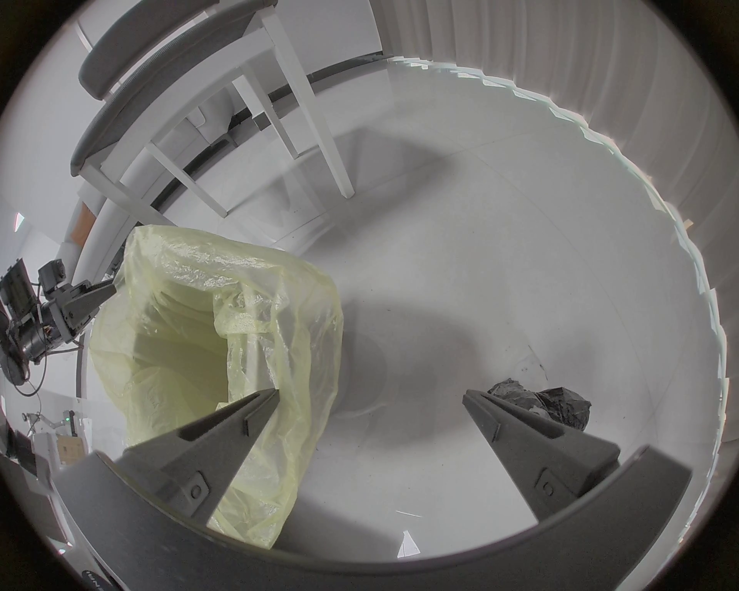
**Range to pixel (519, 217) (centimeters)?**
34.0 cm or so.

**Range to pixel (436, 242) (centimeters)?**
36.5 cm or so.

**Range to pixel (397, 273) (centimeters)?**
36.1 cm or so.

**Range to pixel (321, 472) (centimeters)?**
26.6 cm or so.

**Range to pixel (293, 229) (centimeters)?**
47.1 cm or so.

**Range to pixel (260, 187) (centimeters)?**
60.0 cm or so.

